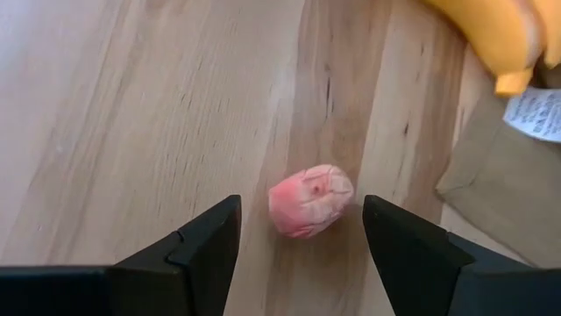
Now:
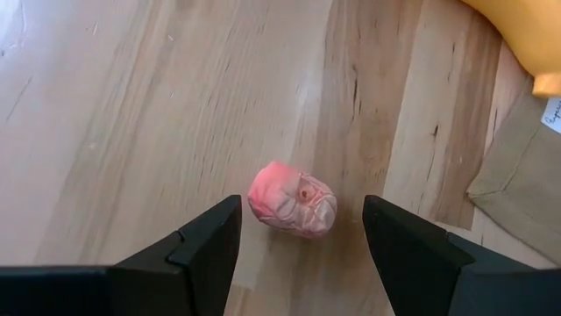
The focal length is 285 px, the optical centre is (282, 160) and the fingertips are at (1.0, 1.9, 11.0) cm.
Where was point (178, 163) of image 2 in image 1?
[150, 163]
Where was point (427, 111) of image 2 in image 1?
[397, 110]
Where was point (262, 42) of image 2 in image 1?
[235, 41]
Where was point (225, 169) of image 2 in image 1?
[199, 169]
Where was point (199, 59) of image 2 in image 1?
[171, 58]
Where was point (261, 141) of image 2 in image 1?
[235, 141]
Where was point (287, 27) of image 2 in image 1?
[259, 27]
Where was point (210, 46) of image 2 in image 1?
[182, 45]
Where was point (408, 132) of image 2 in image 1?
[379, 130]
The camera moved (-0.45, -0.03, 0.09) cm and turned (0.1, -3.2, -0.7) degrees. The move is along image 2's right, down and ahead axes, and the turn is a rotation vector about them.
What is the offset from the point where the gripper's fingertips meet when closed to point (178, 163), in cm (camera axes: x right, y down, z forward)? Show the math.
Same point in image 1: (150, 163)
Lens distortion: small
With the camera's turn undone = (150, 163) rotated by (-0.1, 3.2, 0.7) degrees = (169, 162)
Parallax in x = 169 − 178 = -9 px, too small to triangulate
Depth by eye ≈ 12.0 cm
Right of the camera = (x − centre x) × depth / focal length = (178 − 282) × 12.0 / 285 = -4.4 cm
Down from the camera = (y − centre y) × depth / focal length = (163 − 160) × 12.0 / 285 = 0.1 cm
From the fingertips = (right, down, depth) − fingertips = (-4.4, 0.1, 12.0) − (1.0, 1.9, 11.0) = (-5.4, -1.8, 1.0) cm
Between the fingers? no
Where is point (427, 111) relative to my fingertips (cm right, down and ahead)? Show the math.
Same point in image 1: (397, 110)
Lens distortion: small
With the camera's turn undone = (397, 110) rotated by (-0.1, 3.2, 0.7) degrees = (417, 111)
Parallax in x = 417 − 427 = -10 px
Pixels from centre = 417 − 282 = 135 px
Depth = (focal length × move right − pixels from centre × move ahead) / parallax = (285 × (-0.45) − 135 × 0.09) / (-10) = (-128.25 − 12.15) / (-10) = -140.4 / (-10) = 14.0 cm
Right of the camera = (x − centre x) × depth / focal length = (427 − 282) × 14.0 / 285 = 7.1 cm
Down from the camera = (y − centre y) × depth / focal length = (111 − 160) × 14.0 / 285 = -2.4 cm
From the fingertips = (right, down, depth) − fingertips = (7.1, -2.4, 14.0) − (1.0, 1.9, 11.0) = (6.1, -4.3, 3.0) cm
Between the fingers? no
